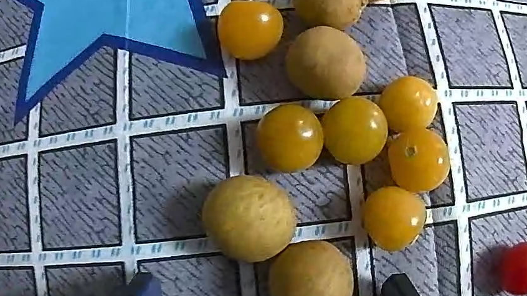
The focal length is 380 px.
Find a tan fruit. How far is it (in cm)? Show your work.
Position in the image: (311, 284)
Endpoints: (269, 289), (353, 282)
Apparent span = sqrt((353 - 269)**2 + (289 - 282)**2) = 84 px
True span ~ 2.6 cm
Depth = focal length * true span / apparent span = 380 * 2.6 / 84 = 11.8 cm
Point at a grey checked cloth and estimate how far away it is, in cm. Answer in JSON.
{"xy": [78, 188], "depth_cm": 12.5}
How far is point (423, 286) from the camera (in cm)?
12.3
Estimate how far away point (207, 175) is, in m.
0.13
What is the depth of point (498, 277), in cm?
12.4
